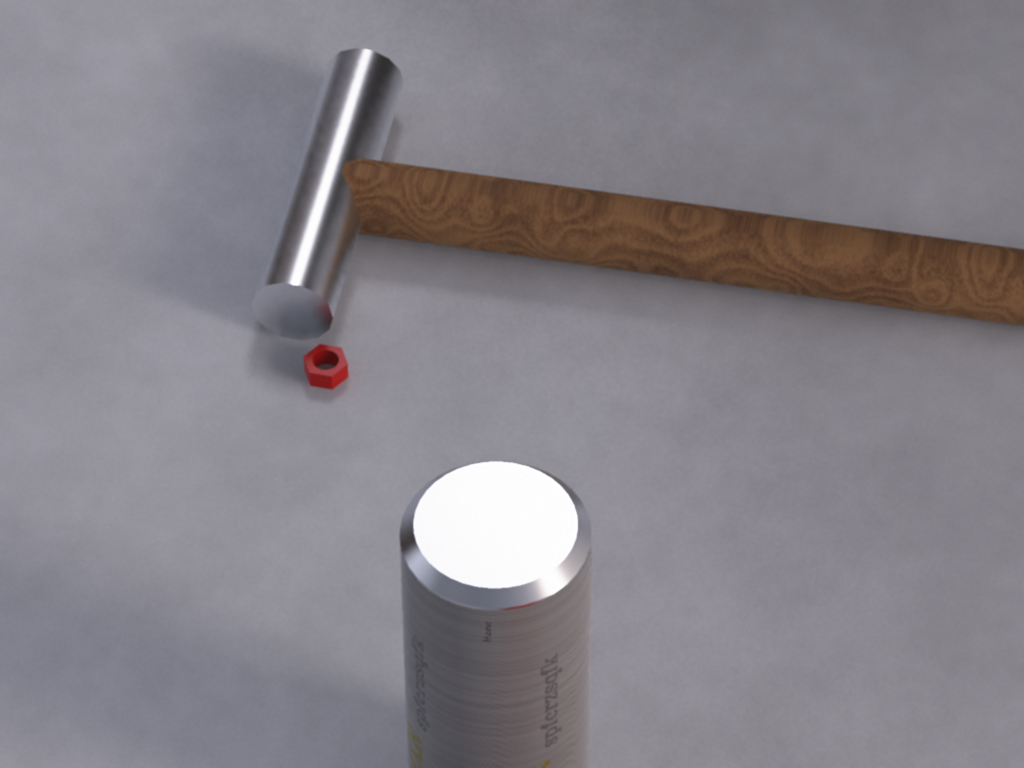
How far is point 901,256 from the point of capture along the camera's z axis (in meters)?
1.47

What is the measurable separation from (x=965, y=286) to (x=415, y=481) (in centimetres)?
18.9

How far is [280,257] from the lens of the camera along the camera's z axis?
146.7 centimetres

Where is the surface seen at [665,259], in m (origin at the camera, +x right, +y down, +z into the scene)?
(0.050, -0.041, 1.478)

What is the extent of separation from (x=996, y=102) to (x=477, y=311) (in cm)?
20.1

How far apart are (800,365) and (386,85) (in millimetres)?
174

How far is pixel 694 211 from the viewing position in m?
1.48

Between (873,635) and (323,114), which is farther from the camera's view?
(323,114)

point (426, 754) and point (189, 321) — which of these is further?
point (189, 321)

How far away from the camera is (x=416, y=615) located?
125.6 cm

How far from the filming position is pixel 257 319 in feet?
4.83

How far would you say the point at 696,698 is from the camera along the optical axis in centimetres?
137.8

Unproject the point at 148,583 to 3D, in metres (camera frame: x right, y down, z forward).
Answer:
(-0.113, 0.062, 1.409)

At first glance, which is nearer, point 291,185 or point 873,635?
point 873,635

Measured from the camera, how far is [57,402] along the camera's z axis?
1.46 m

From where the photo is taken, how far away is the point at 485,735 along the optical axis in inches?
50.29

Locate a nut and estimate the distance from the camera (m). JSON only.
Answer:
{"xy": [322, 358], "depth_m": 1.467}

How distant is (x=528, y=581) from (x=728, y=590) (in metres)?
0.18
